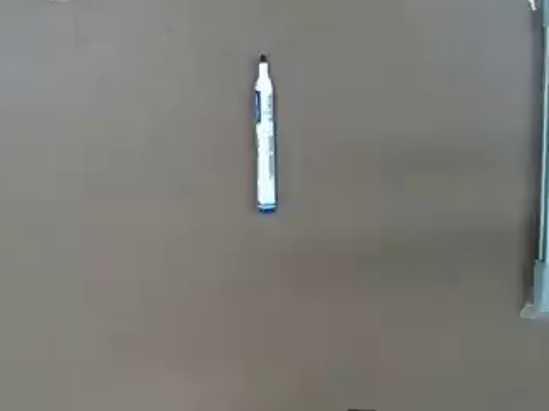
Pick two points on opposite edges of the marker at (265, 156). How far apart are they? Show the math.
Actual size: about 13.8 cm
Endpoints: (263, 54), (267, 212)
Size in the image = sqrt((267 - 263)^2 + (212 - 54)^2) = 158 px
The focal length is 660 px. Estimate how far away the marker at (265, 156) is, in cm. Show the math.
Distance = focal length * actual size / size in the image = 660 * 13.8 / 158 = 57.6 cm
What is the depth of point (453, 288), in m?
0.590
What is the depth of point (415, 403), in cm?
61.0
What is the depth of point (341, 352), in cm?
60.5
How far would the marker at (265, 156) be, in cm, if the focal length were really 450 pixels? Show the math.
Distance = focal length * actual size / size in the image = 450 * 13.8 / 158 = 39.3 cm
